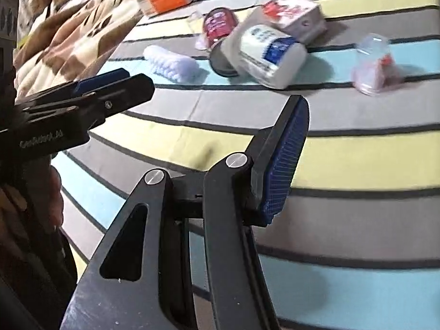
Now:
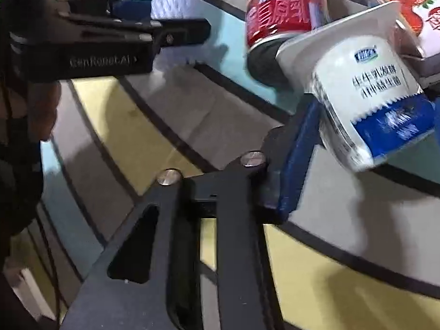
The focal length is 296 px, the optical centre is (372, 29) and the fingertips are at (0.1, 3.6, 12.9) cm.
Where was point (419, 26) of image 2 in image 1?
[280, 20]
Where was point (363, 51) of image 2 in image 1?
[254, 30]
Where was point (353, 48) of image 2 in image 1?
[250, 30]
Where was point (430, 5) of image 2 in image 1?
[285, 10]
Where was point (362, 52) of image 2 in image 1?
[254, 31]
